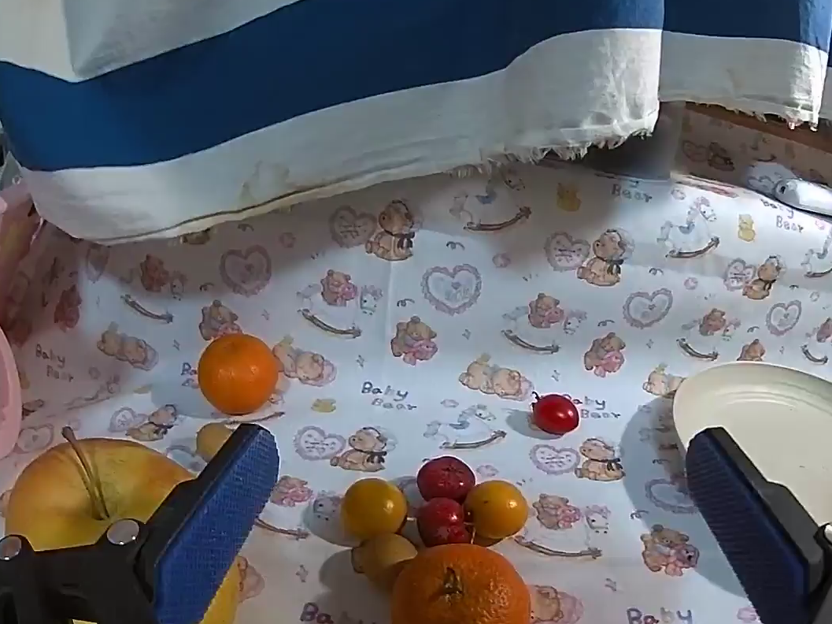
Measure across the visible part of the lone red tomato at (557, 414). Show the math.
Physical span ≈ 2.9 cm
Opposite edges: (530, 414), (580, 414)
Apparent span = 580 − 530 = 50 px
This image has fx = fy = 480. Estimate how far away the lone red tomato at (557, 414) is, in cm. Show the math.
Distance from the camera = focal length × physical span / apparent span = 480 × 2.9 / 50 = 27.8 cm
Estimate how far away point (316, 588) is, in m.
0.161
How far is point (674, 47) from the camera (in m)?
0.237
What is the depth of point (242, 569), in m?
0.160
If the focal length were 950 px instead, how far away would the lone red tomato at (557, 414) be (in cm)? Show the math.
Distance from the camera = focal length × physical span / apparent span = 950 × 2.9 / 50 = 55.1 cm
